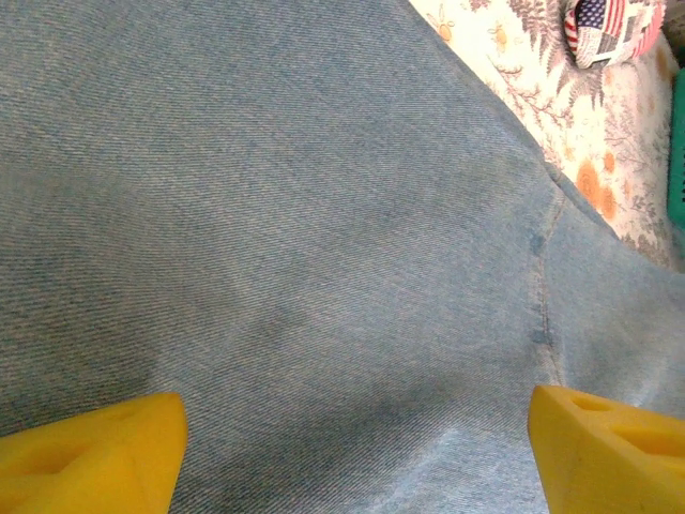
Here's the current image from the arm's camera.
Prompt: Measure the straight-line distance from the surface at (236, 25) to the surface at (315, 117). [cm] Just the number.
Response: 4.5

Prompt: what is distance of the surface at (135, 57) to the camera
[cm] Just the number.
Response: 13.2

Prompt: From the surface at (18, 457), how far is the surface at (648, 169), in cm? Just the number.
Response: 54.5

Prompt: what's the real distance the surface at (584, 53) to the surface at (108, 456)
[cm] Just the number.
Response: 39.0

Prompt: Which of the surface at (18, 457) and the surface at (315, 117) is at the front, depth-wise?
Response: surface at (18, 457)

